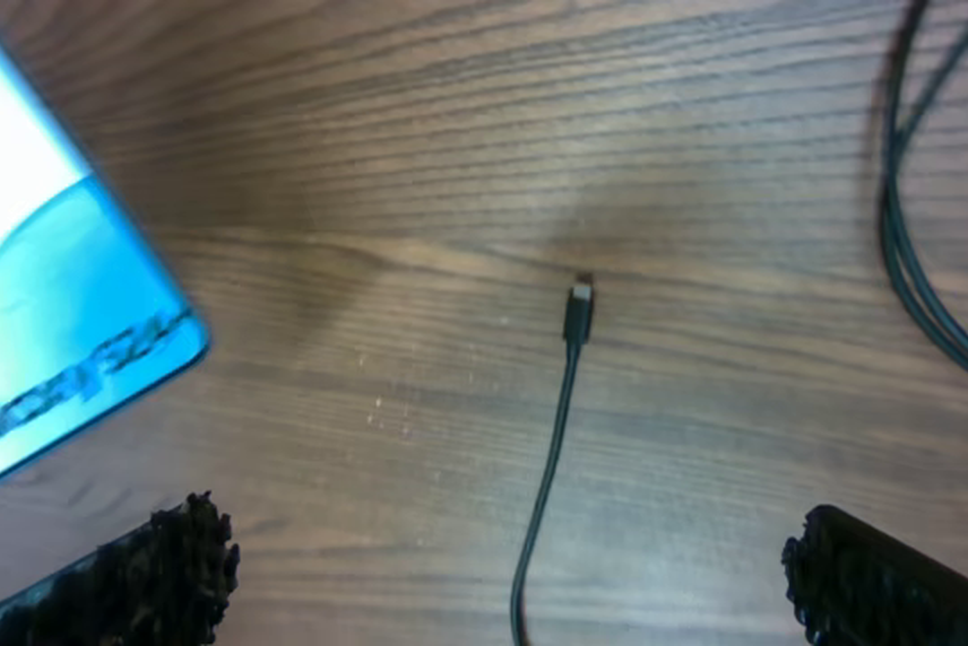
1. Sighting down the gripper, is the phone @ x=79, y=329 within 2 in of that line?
No
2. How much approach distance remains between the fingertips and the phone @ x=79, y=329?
Approx. 66 mm.
